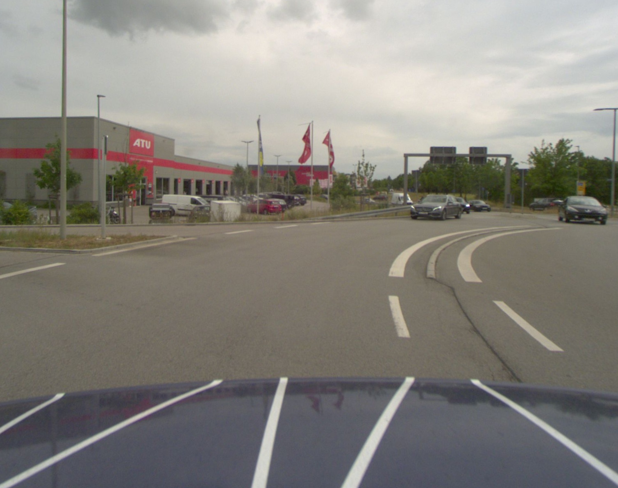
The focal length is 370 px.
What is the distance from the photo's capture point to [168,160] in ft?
159

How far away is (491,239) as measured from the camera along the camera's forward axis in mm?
13577

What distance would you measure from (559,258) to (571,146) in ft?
190

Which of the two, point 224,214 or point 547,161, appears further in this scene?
point 547,161

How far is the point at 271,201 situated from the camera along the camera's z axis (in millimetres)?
38570

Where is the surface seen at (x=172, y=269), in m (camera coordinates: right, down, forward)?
(-2.86, 0.51, 7.69)

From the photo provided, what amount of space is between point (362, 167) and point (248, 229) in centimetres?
1398

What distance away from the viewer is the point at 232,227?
16.9 m

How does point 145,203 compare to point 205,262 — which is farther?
point 145,203

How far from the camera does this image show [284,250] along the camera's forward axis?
1029 centimetres

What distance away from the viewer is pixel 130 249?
389 inches

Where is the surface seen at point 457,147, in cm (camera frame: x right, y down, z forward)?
(1764, -1164, 4503)

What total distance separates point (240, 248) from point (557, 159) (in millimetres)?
59261

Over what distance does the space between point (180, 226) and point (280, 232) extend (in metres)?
5.38

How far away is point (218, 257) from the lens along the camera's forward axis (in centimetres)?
917

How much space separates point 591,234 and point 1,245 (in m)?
21.4

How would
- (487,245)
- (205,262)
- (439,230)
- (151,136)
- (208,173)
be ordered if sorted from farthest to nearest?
1. (208,173)
2. (151,136)
3. (439,230)
4. (487,245)
5. (205,262)

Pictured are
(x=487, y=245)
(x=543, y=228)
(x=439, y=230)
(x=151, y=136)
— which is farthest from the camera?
(x=151, y=136)

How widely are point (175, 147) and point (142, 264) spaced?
46803 mm

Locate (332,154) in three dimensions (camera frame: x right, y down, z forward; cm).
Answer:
(198, -791, 3230)

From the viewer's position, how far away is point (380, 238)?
13.3 metres

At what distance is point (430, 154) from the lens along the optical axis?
1759 inches

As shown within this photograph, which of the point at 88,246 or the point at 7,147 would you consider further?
the point at 7,147
